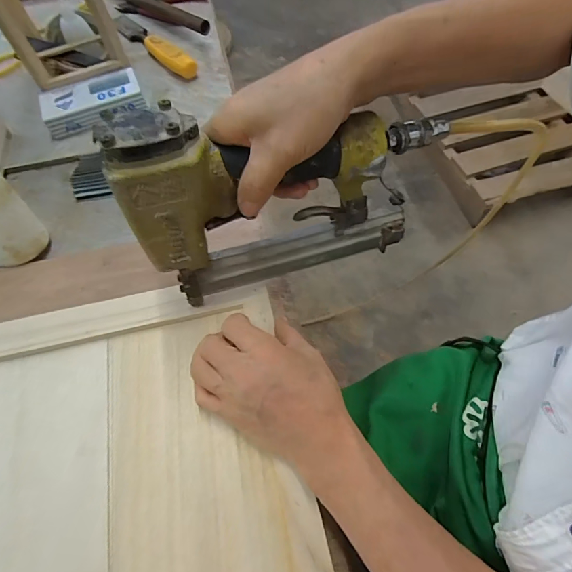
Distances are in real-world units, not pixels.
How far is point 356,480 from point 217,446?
0.389ft

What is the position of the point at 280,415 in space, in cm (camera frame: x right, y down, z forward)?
(-0.4, 9.0, 26.6)

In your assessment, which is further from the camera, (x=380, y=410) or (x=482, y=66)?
(x=380, y=410)

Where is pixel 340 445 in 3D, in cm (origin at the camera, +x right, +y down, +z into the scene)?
(3.6, 10.5, 25.2)

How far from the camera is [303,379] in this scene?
0.27m

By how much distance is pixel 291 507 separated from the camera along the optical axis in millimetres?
276

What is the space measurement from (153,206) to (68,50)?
463 millimetres

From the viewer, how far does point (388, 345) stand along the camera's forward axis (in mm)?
1055

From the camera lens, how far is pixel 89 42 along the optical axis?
53.6 cm

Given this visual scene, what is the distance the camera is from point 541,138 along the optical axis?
1256 mm

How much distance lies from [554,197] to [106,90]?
1295mm

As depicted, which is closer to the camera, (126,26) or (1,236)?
(1,236)

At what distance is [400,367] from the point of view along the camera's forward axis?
1.252 ft

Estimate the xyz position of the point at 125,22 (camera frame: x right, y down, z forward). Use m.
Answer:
(-0.260, -0.425, 0.617)

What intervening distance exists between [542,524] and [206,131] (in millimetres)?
305

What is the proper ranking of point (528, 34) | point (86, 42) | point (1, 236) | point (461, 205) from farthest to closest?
point (461, 205), point (86, 42), point (1, 236), point (528, 34)

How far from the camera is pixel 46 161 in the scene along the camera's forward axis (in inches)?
19.27

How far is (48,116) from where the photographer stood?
48.1 centimetres

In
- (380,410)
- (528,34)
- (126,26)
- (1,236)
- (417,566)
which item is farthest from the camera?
(126,26)

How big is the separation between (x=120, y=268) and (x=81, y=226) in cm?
8.9

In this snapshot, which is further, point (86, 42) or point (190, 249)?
point (86, 42)

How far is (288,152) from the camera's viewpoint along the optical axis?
0.24m

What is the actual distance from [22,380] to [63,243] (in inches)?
6.46
